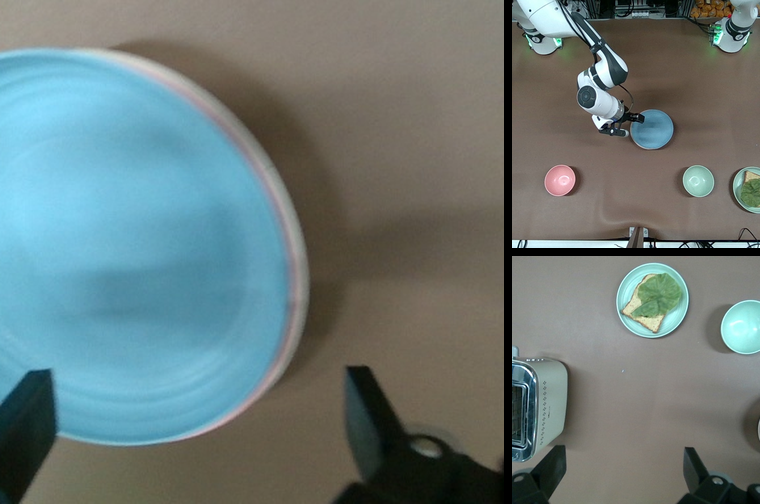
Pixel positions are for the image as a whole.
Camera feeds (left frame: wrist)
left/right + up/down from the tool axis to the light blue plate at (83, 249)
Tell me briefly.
You'd go 6.4 cm to the left and 2.0 cm up.
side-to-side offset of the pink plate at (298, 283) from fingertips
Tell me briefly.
Roughly 3.8 cm to the right.
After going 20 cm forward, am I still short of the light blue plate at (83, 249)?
no
